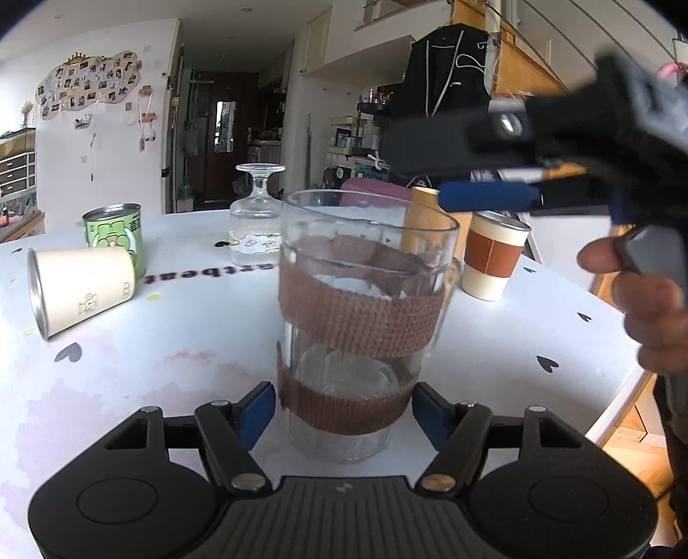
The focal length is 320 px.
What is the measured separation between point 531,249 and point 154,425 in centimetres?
91.1

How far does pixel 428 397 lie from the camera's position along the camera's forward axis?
0.393ft

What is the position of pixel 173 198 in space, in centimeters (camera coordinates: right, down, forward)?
(-183.0, -124.4, 296.1)

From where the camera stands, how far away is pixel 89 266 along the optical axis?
21.2 cm

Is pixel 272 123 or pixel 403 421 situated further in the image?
pixel 272 123

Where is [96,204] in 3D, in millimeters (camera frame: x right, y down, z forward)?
(-1864, -822, 1788)

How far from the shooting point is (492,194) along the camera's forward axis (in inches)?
5.57

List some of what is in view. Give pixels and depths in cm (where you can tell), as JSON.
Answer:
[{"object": "green can", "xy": [116, 232], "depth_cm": 26.7}, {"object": "paper coffee cup", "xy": [495, 254], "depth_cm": 33.7}, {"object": "clear glass cup", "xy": [359, 318]}, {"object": "cream cup", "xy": [82, 286], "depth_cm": 20.4}, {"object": "upside-down stemmed glass", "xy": [258, 224]}, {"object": "white table", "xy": [181, 348], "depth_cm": 22.6}]

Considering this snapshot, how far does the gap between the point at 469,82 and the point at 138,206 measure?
980mm

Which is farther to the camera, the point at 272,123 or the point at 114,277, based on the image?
the point at 272,123

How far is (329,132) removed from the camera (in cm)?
222.1

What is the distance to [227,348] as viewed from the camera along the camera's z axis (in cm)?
23.7

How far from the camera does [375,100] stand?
1.452 meters

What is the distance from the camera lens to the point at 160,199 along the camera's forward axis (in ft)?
6.711

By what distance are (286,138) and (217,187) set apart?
2.068 metres

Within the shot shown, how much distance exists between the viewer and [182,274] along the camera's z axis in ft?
1.110

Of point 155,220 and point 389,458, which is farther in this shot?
point 155,220

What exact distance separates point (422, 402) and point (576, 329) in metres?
0.353
